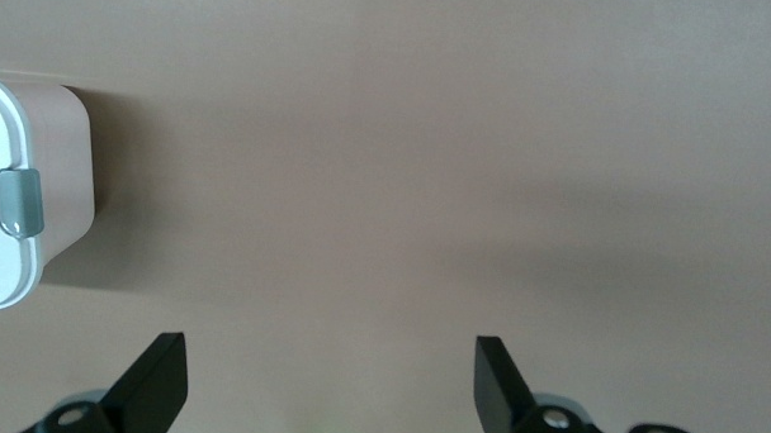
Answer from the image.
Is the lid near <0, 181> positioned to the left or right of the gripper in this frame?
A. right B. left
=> B. left
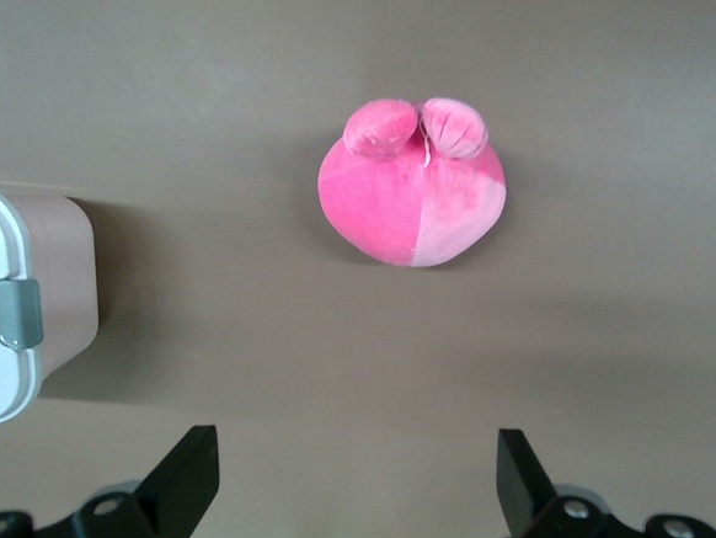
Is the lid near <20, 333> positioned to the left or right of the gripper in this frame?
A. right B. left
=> B. left
